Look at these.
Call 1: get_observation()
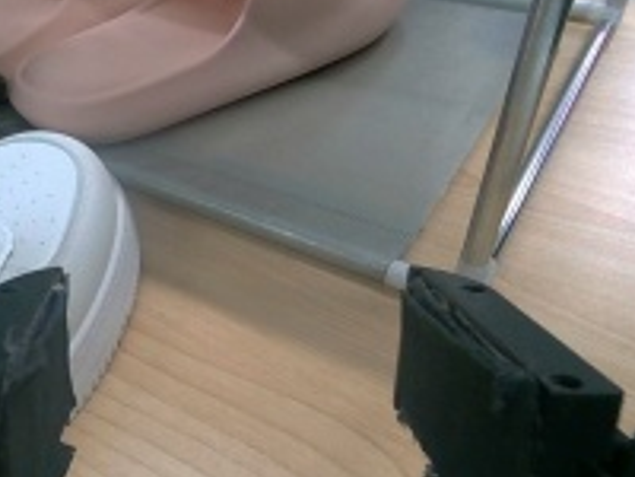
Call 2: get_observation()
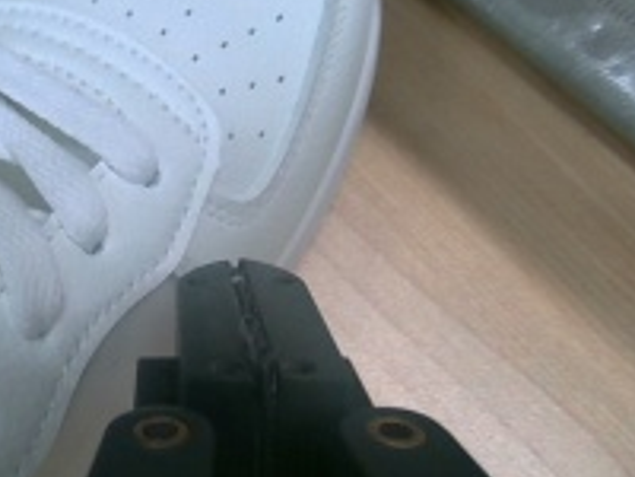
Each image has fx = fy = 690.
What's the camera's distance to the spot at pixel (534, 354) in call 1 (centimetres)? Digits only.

8.4

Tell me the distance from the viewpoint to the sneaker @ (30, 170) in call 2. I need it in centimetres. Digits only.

10.0

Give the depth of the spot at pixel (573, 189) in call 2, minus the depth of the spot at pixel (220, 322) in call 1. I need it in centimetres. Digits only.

-6.7

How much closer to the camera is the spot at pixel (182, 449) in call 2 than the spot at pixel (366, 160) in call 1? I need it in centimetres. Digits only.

27.4

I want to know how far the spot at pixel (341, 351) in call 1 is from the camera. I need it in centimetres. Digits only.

26.1

